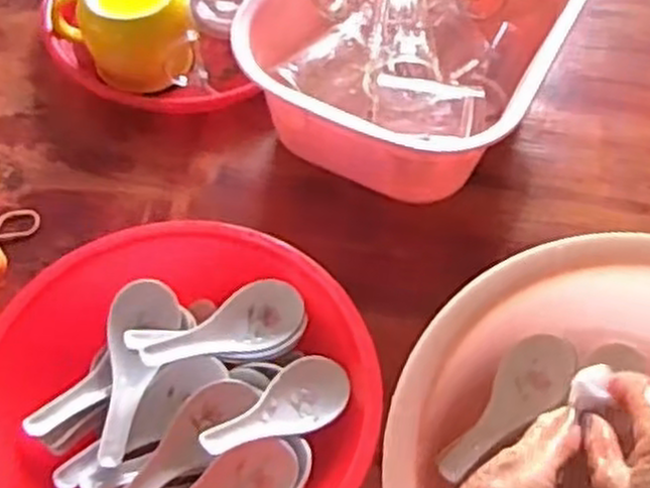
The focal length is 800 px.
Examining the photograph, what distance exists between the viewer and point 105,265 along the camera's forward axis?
0.543m

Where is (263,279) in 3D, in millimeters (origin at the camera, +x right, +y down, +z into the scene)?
(-43, 25, 562)

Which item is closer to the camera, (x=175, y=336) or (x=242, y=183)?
(x=175, y=336)

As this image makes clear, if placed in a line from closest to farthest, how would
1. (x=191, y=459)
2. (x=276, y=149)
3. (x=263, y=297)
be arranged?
1. (x=191, y=459)
2. (x=263, y=297)
3. (x=276, y=149)

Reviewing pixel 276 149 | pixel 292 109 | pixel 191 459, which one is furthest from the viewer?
pixel 276 149

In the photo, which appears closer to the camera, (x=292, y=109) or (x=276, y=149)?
(x=292, y=109)

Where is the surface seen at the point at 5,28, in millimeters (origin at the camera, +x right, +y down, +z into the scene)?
(-304, -204, 781)

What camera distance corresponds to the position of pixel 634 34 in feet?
2.602

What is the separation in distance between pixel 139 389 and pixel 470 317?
0.221 metres

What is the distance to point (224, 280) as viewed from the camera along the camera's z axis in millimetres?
568

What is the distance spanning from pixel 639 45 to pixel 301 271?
45.3cm

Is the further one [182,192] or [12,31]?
[12,31]

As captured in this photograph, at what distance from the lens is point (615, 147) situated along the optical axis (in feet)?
2.316

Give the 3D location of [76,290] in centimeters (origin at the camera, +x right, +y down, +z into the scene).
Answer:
(-16.6, 3.2, 53.6)

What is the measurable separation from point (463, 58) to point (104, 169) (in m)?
0.321

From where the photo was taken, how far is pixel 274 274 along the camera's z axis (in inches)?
22.26

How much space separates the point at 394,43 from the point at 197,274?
234mm

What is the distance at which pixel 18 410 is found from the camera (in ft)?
1.666

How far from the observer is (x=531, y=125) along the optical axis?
0.734 metres

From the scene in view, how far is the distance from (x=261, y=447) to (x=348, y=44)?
1.041ft

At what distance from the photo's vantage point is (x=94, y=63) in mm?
730

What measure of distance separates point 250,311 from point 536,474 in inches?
9.25

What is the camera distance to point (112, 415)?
20.15 inches
